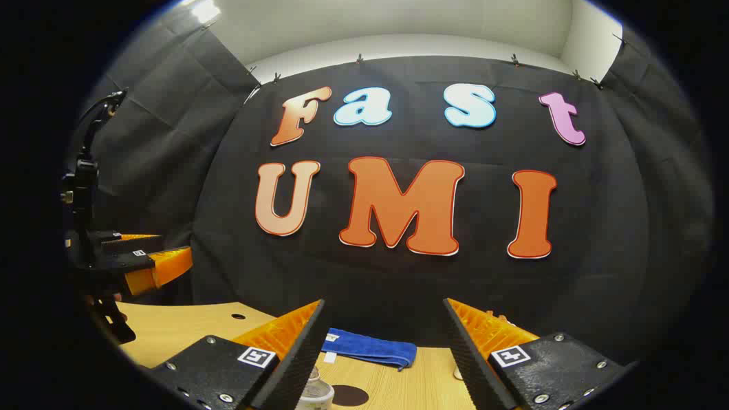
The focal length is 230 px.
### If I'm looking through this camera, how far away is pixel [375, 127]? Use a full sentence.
The camera sees pixel [375, 127] at a depth of 735 millimeters.

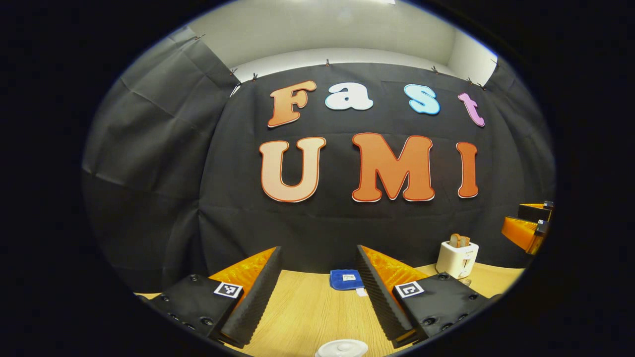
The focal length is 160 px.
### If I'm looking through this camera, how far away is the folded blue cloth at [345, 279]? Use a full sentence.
The camera sees the folded blue cloth at [345, 279] at a depth of 516 millimeters.

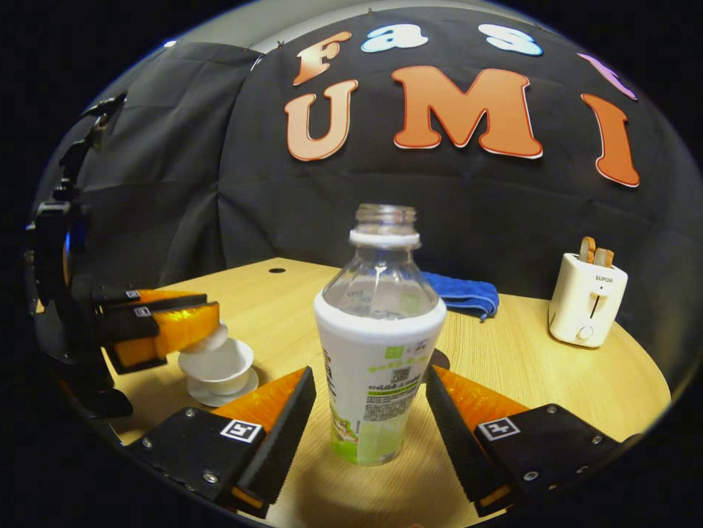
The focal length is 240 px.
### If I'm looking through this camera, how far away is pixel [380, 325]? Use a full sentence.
The camera sees pixel [380, 325] at a depth of 79 millimeters.

